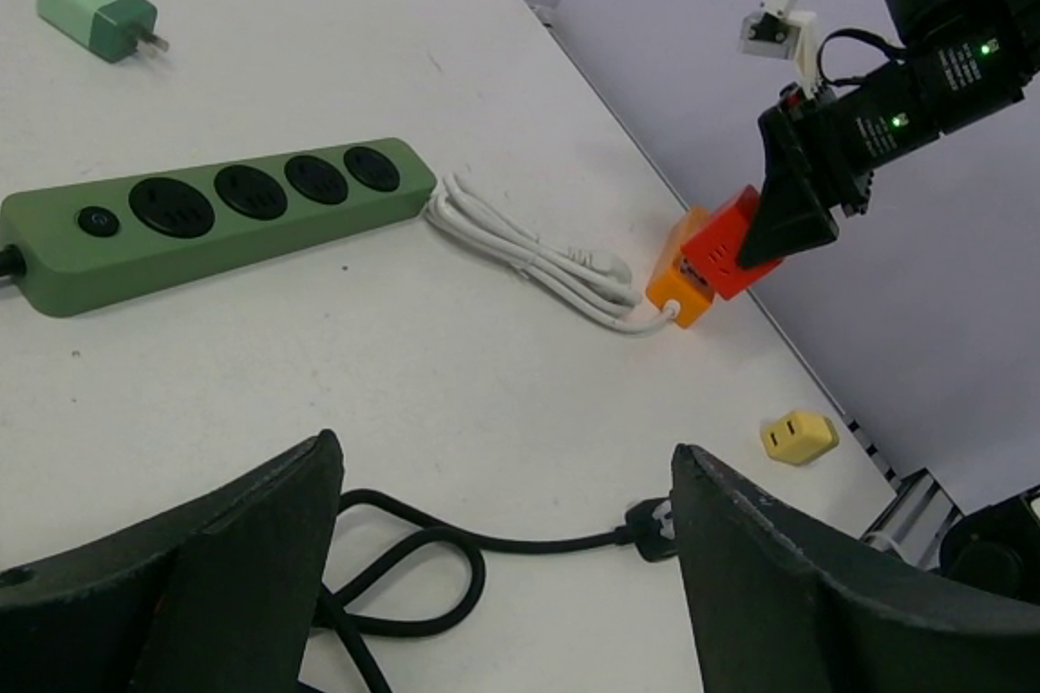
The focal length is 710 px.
- Estimate the camera's range to the green power strip located at <210, 212>. Use cm. No need to be exact.
- 34 centimeters
- Can you tell whether the green power strip located at <210, 212> is broader than 3.5 centimeters? (yes/no)
- yes
